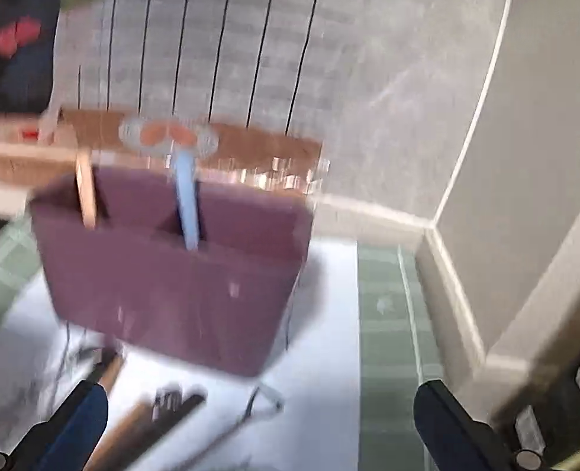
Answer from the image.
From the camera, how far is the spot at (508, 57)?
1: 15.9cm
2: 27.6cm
2: 27.6cm
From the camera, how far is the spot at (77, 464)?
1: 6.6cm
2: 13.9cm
1: 6.6cm
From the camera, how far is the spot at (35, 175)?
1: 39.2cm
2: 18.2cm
1: 39.2cm
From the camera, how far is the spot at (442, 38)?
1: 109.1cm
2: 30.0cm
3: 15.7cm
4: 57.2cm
2: 30.0cm
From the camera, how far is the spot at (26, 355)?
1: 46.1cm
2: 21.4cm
2: 21.4cm
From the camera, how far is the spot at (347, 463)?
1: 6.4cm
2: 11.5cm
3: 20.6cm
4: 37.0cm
3: 20.6cm
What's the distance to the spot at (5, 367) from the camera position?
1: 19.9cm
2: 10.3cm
1: 19.9cm
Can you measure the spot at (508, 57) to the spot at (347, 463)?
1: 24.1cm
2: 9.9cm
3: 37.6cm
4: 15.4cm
3: 37.6cm
